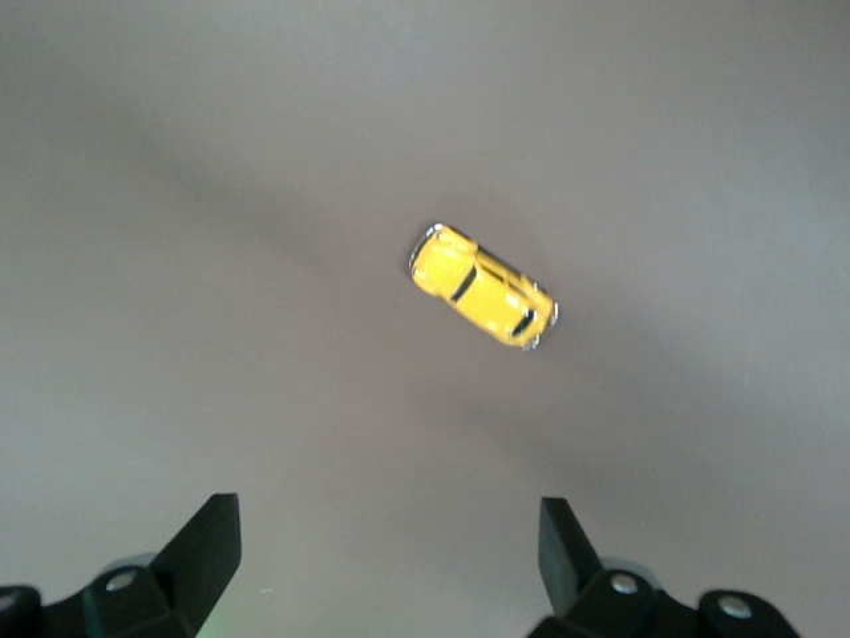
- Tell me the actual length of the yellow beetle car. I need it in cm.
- 10.9 cm
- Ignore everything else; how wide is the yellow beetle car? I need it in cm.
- 4.8 cm
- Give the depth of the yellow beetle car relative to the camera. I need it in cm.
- 35.2 cm
